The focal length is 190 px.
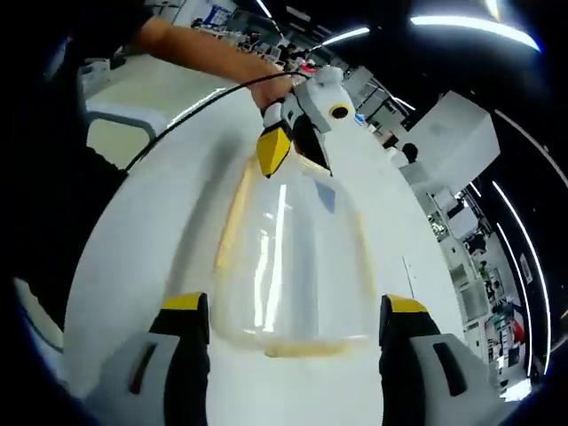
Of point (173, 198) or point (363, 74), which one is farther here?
point (363, 74)

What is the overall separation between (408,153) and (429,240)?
6.146 feet

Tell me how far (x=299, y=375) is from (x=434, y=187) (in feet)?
10.438

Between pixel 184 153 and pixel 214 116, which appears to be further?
pixel 214 116

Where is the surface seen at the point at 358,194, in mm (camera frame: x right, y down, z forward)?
(169, -56, 461)

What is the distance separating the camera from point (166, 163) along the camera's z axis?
19.5 cm

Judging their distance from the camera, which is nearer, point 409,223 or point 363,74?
point 409,223

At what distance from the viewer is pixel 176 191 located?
0.186 m

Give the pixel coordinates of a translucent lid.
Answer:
[284,257]

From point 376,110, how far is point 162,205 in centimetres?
678.8

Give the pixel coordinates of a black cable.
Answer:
[195,111]

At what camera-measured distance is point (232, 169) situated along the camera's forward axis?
258 millimetres

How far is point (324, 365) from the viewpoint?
0.162m

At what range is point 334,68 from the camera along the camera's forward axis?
0.591 ft

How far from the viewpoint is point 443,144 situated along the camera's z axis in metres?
2.044

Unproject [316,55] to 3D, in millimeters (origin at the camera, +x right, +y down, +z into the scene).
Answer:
(753, -5257, 4412)

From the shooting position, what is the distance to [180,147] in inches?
8.76

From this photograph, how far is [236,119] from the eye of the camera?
13.72 inches

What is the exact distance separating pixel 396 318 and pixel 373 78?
6976 mm
